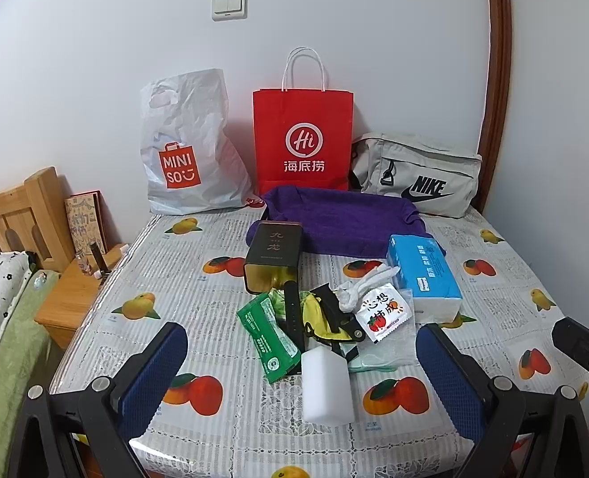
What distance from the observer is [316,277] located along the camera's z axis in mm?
450

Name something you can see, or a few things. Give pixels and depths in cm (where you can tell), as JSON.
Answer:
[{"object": "wooden headboard", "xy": [13, 218]}, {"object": "light switch", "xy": [228, 5]}, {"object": "red paper bag", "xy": [303, 137], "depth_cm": 59.9}, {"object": "wooden nightstand", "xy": [71, 303], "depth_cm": 57.8}, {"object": "worktop", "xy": [227, 382], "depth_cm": 28.6}, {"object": "grey Nike bag", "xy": [419, 175], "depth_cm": 60.1}]

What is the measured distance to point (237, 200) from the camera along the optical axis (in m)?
0.626

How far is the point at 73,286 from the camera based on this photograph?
63.3 cm

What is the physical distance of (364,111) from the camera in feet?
2.228

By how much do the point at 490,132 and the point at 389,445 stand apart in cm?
90.0

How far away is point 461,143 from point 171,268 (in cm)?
88.7

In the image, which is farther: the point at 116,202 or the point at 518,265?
the point at 116,202

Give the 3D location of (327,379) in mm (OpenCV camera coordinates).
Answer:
(32, 141, 248)

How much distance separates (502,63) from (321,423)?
100.9cm

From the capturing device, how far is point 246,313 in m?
0.368

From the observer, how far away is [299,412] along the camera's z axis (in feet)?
0.842

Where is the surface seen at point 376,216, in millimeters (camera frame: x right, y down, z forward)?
(190, -53, 613)

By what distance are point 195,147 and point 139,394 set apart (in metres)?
0.525

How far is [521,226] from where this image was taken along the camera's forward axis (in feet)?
2.008

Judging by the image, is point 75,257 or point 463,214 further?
point 75,257

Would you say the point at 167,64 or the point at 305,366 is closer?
the point at 305,366

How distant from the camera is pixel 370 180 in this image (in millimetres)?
657
